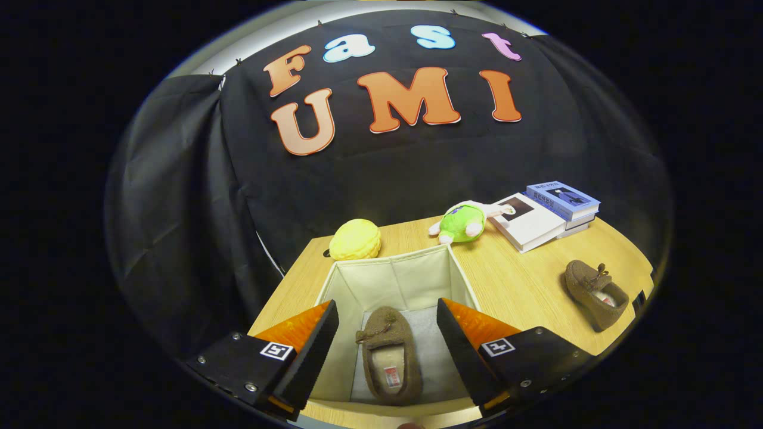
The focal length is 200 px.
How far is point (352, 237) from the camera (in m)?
0.520
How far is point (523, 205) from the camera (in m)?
0.516
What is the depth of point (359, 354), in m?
0.267
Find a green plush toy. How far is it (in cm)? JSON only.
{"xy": [466, 222], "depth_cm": 45.7}
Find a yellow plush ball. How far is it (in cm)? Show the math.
Position in the image: (355, 239)
Edges: (330, 241), (381, 236)
Apparent size = √((381 − 330)² + (241 − 236)²) = 51 px
Physical size ≈ 14.4 cm
Distance = focal length × physical size ÷ apparent size = 200 × 14.4 ÷ 51 = 56.5 cm
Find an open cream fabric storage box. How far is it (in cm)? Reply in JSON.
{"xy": [393, 277], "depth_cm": 31.4}
